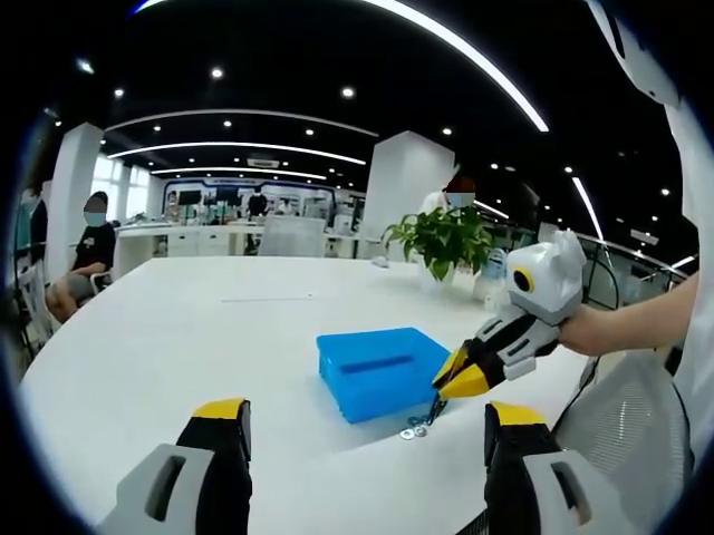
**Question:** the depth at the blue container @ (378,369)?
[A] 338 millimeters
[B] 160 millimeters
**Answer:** A

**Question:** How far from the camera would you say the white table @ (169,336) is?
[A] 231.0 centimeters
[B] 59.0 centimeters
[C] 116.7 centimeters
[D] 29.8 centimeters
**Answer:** D

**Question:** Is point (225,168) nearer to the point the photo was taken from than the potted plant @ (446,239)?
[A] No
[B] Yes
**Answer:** A

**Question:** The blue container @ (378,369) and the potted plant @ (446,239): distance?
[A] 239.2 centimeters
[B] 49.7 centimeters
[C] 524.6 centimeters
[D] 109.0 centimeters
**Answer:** B

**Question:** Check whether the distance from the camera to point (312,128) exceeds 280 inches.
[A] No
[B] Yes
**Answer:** A

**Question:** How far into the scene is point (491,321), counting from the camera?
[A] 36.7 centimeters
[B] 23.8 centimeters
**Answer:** B

